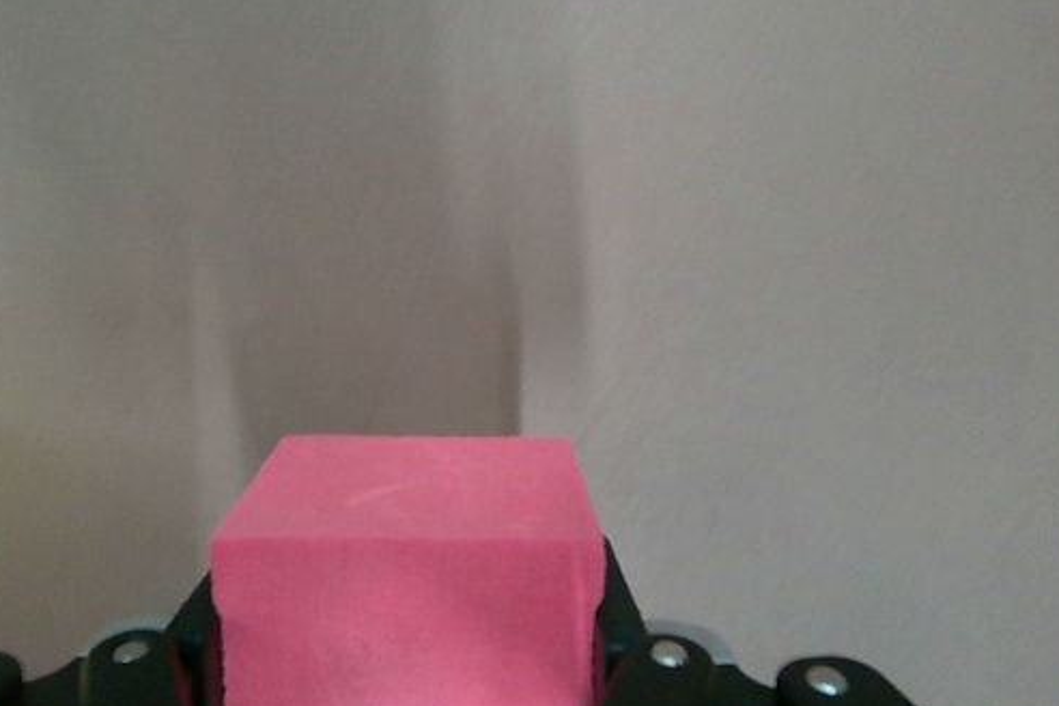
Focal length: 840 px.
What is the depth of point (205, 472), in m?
0.220
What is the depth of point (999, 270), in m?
0.214
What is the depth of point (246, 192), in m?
0.212
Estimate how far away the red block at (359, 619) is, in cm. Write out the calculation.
Physical size ≈ 5.5 cm
Opposite edges: (222, 619), (592, 619)
Apparent size = 592 - 222 = 370 px
Distance = focal length × physical size / apparent size = 840 × 5.5 / 370 = 12.5 cm
